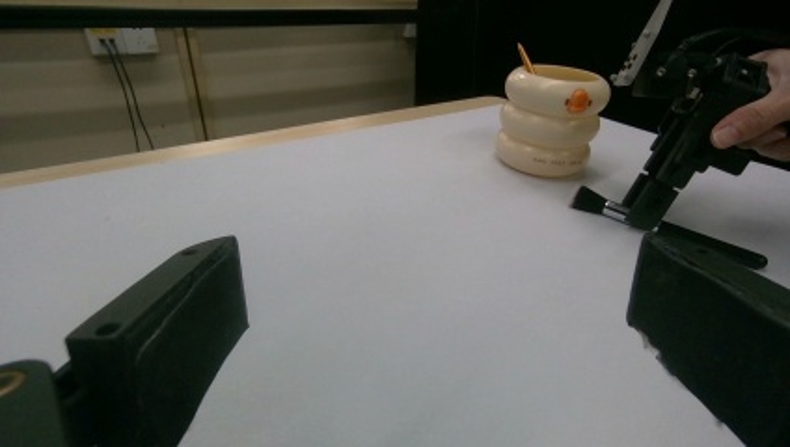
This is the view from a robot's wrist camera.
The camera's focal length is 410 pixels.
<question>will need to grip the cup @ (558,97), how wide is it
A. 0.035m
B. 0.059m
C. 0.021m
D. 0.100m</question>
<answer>D</answer>
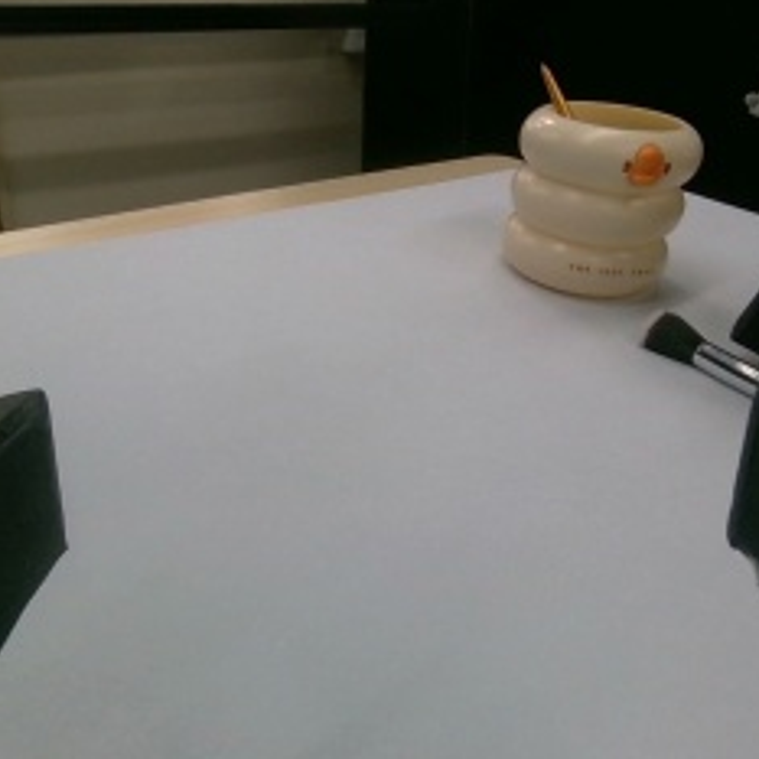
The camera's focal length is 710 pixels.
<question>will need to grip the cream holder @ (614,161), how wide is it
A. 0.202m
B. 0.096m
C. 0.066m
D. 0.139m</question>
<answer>B</answer>
